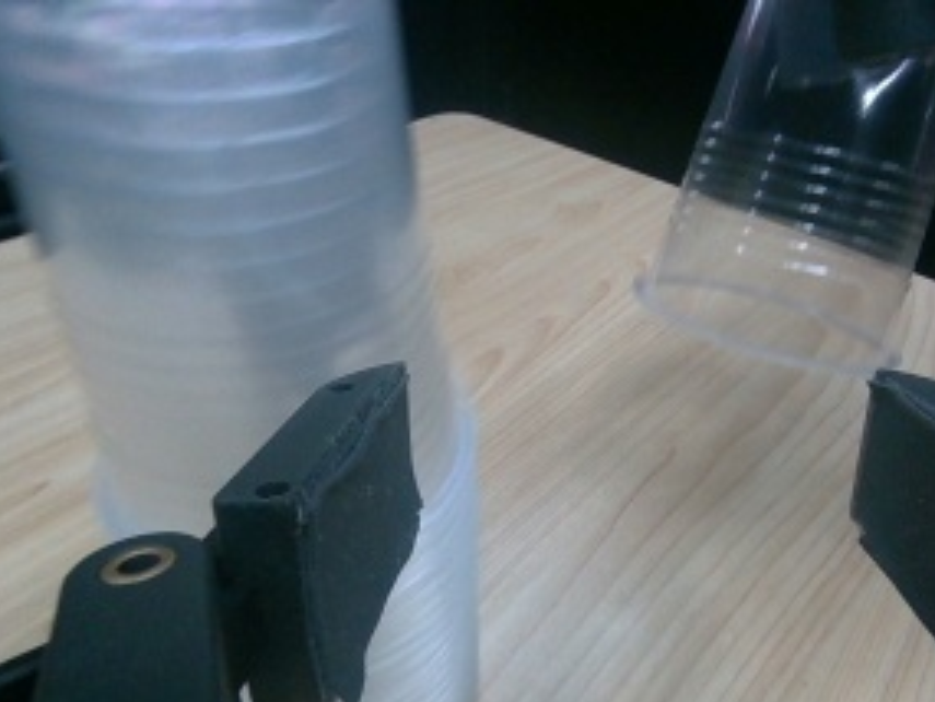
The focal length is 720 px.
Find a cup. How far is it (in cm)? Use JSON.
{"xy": [782, 270], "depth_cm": 15.2}
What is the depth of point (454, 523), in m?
0.154
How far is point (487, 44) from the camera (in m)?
1.344
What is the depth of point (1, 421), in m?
0.267
